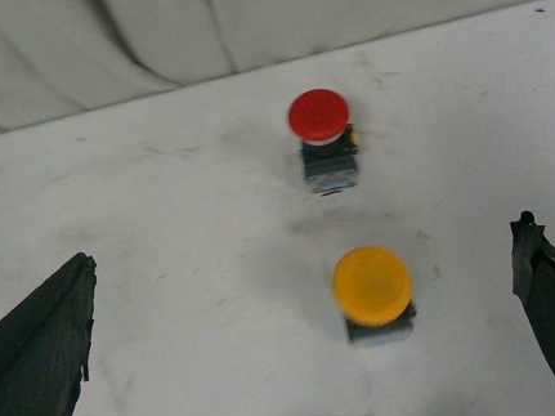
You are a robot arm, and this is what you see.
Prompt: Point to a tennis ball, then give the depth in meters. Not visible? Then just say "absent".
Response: absent

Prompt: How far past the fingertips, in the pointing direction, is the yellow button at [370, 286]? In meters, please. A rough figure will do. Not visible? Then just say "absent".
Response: 0.10 m.

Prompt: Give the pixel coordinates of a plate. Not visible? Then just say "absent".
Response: absent

